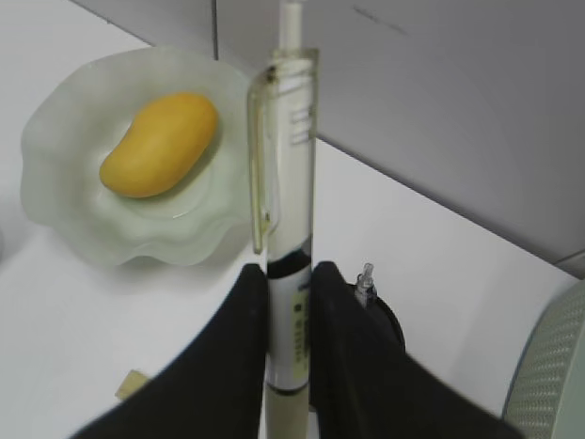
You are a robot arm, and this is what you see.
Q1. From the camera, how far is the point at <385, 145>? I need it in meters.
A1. About 0.441 m.

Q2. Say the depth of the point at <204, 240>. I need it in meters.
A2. About 0.388 m from the camera.

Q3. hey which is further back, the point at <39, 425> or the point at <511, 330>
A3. The point at <511, 330> is farther.

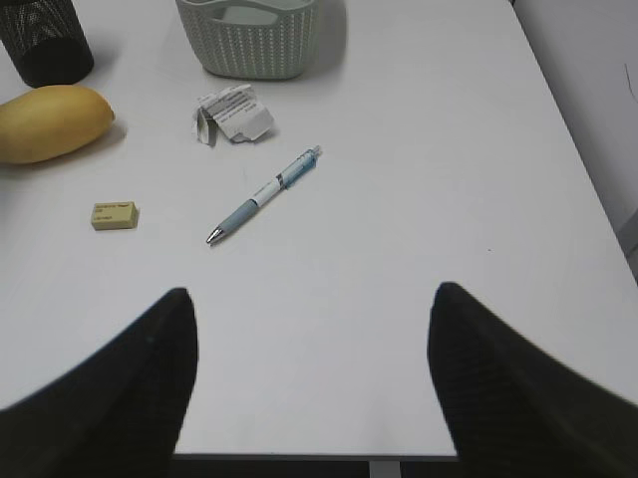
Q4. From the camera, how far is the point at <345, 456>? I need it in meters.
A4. About 0.309 m.

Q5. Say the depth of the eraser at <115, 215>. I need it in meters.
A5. About 0.403 m from the camera.

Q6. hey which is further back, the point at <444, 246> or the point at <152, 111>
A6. The point at <152, 111> is farther.

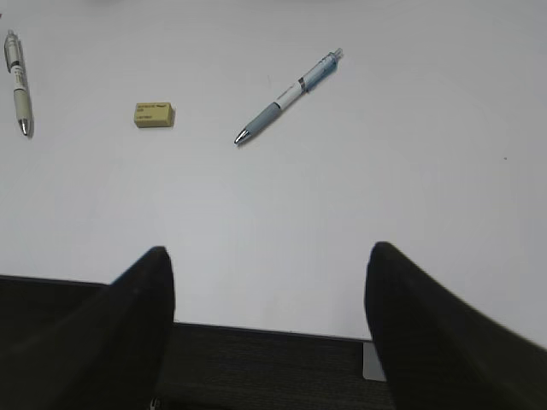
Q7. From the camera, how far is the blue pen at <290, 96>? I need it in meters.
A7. About 0.389 m.

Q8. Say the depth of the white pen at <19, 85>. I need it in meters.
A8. About 0.413 m from the camera.

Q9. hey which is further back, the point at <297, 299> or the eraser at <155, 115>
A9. The eraser at <155, 115> is farther.

